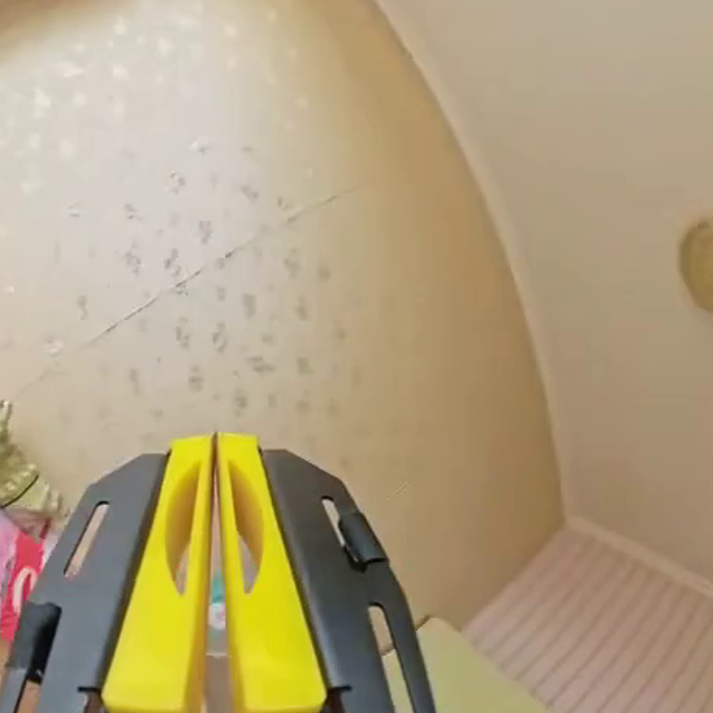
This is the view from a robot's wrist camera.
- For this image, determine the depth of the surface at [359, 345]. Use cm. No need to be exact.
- 201 cm.
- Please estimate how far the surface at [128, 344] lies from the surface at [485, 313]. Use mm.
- 1844 mm.
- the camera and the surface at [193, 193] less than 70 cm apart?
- No.
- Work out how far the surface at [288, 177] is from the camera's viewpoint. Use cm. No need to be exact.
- 177 cm.
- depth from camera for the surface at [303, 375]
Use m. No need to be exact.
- 1.87 m.
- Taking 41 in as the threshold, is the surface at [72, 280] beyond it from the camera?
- Yes.
